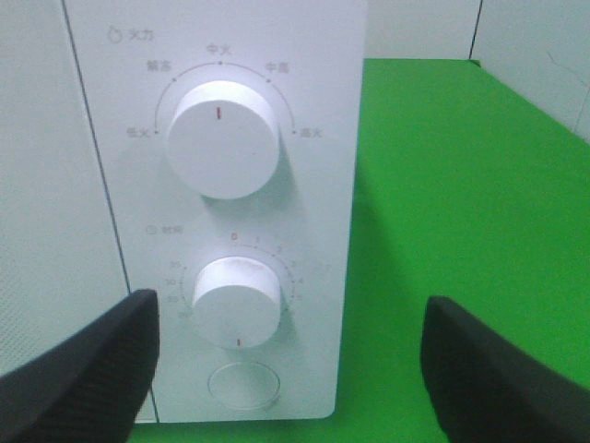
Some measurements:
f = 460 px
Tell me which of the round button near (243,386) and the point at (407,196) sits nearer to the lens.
the round button near (243,386)
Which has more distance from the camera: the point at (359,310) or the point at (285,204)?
the point at (359,310)
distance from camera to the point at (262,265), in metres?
0.195 m
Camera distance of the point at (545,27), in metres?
0.680 m
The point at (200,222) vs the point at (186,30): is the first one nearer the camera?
no
